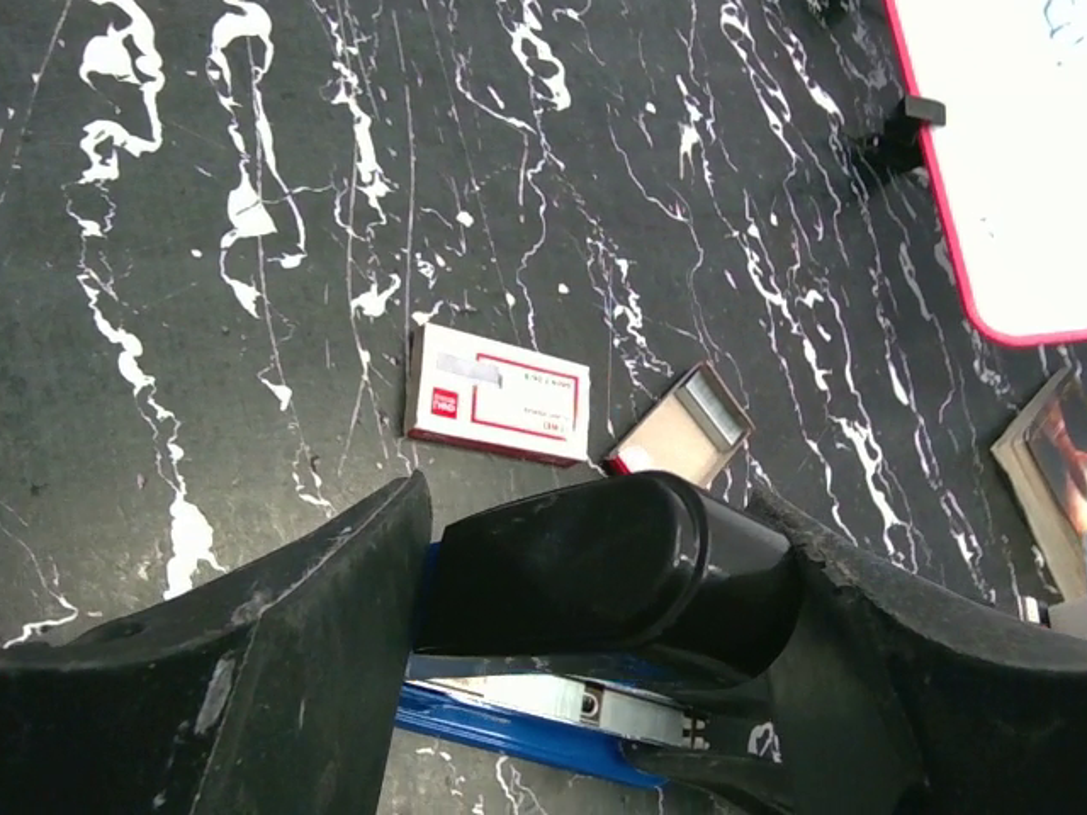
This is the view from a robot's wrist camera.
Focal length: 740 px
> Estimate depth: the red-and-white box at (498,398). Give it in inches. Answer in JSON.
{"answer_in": 10.4}
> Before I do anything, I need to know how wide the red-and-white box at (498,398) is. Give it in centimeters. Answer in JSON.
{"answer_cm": 4.0}
